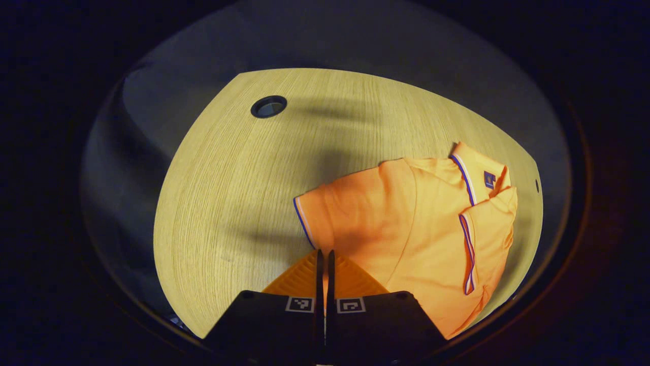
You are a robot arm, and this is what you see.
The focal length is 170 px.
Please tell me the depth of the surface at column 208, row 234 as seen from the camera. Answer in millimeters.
163 mm
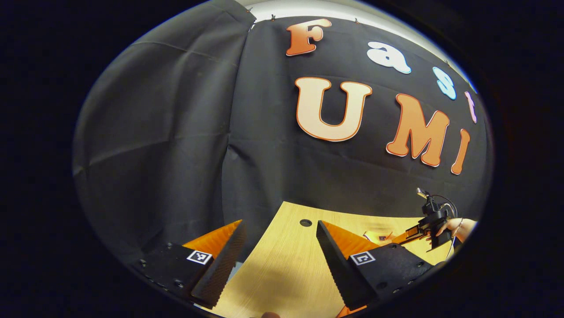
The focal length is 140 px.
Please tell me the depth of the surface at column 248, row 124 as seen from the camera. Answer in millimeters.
601 mm
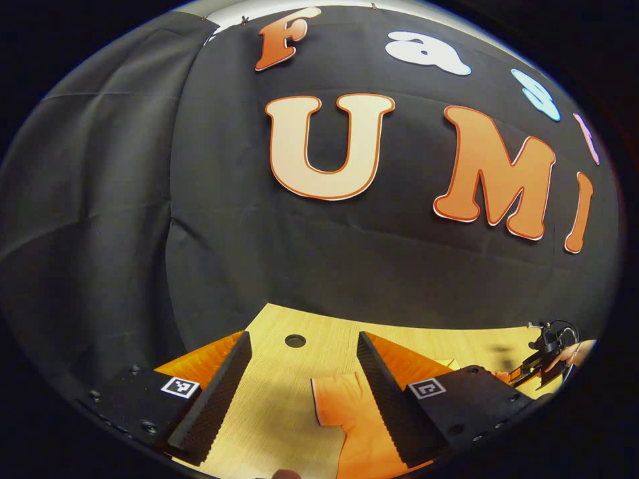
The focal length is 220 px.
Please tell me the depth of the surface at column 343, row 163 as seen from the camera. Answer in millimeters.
478 mm
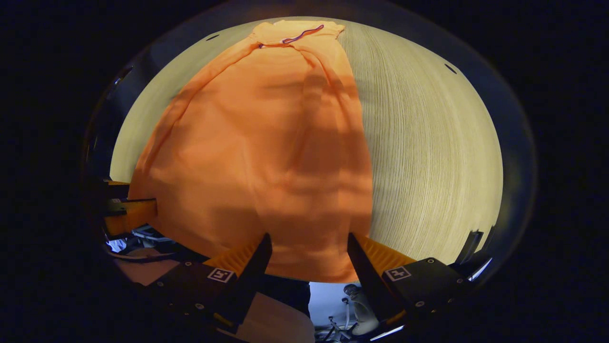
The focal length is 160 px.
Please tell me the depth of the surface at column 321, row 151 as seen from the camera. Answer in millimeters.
133 mm
